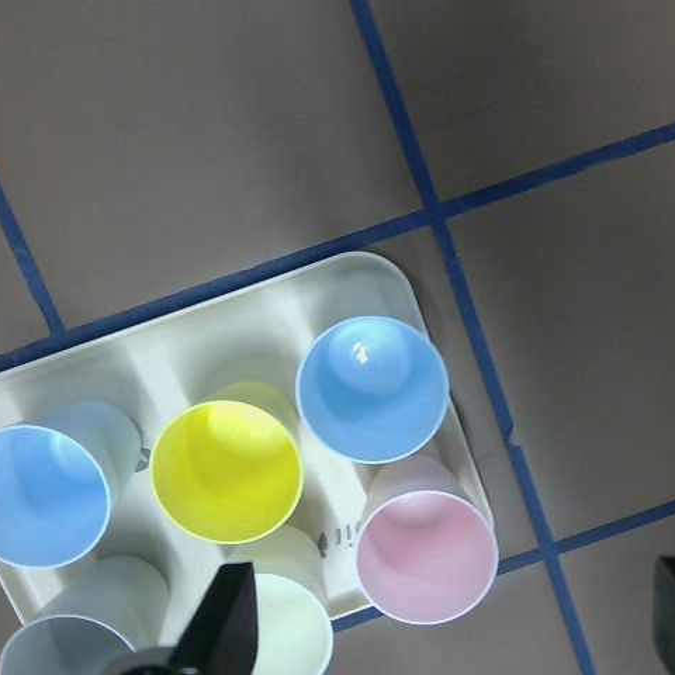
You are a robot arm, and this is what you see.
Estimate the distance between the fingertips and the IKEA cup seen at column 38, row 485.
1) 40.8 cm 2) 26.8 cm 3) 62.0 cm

2

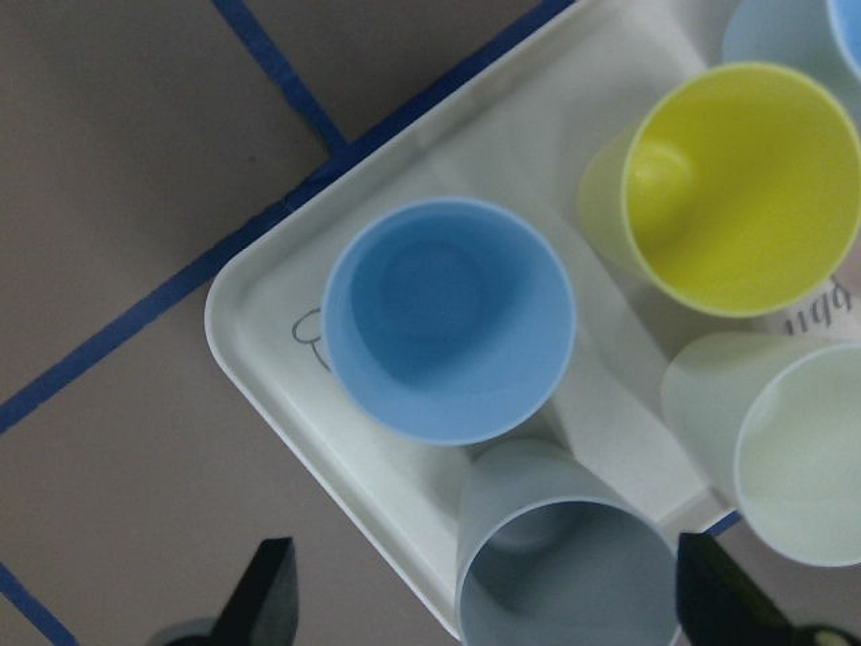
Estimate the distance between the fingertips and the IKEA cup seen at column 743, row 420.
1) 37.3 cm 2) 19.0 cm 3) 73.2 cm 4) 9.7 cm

4

